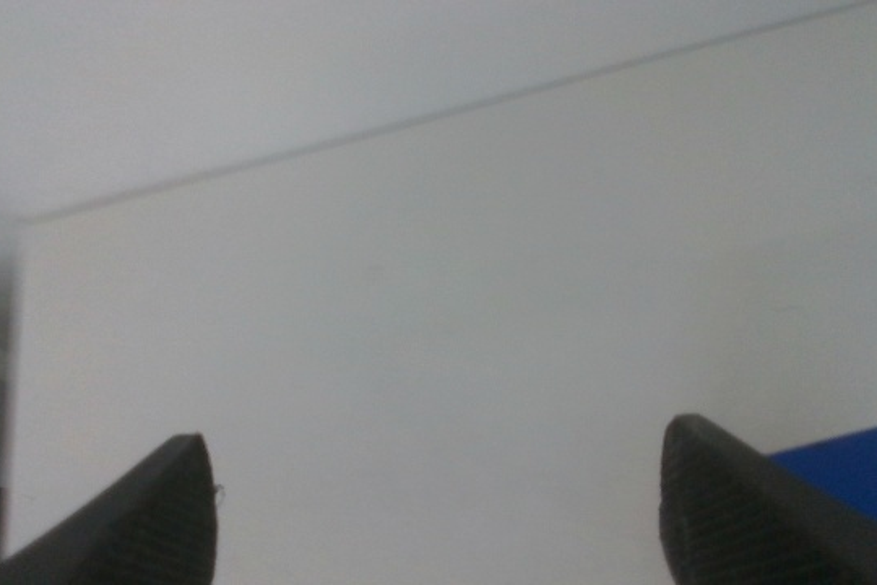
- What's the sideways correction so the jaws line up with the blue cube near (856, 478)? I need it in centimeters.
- 15.7 cm right, more or less.
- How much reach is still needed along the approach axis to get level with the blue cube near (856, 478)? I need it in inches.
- I'd say 5.0 in.
